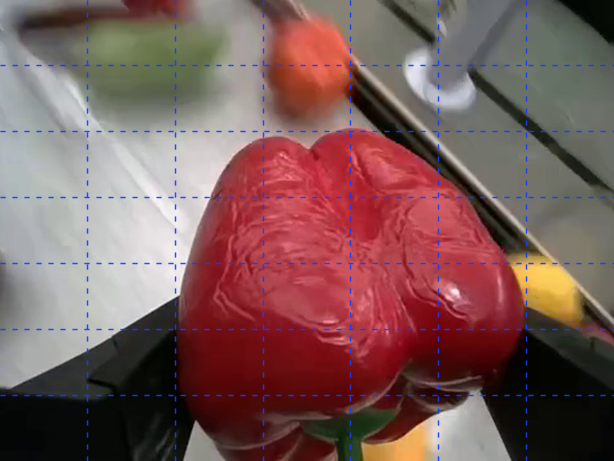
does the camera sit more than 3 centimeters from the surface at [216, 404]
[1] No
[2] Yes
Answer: 2
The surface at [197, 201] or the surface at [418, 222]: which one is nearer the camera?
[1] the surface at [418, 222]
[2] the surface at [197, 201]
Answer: 1
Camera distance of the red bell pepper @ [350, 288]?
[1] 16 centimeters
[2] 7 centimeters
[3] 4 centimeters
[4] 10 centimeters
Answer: 2
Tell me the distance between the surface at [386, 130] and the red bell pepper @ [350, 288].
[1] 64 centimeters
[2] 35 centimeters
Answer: 2
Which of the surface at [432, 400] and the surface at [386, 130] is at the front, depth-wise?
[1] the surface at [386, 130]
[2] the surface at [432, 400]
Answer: 2
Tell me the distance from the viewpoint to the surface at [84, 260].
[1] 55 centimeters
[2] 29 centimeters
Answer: 2
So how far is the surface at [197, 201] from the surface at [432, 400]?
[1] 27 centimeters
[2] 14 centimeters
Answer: 1
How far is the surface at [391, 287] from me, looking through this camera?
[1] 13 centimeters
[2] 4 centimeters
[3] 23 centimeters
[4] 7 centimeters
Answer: 4
